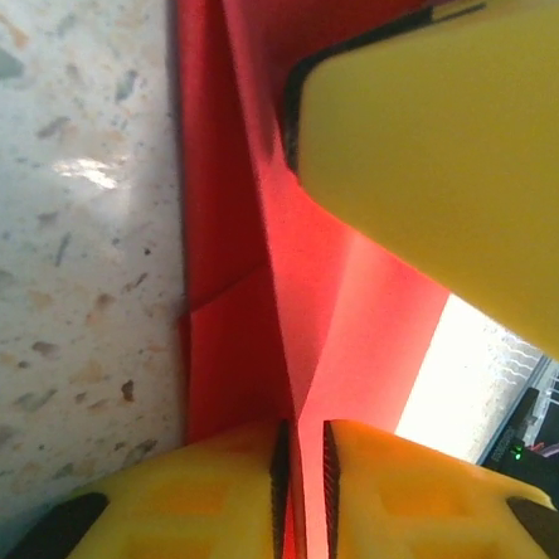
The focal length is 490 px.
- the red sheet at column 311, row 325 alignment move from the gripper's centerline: 0.001 m right, then 0.019 m up
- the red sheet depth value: 0.095 m
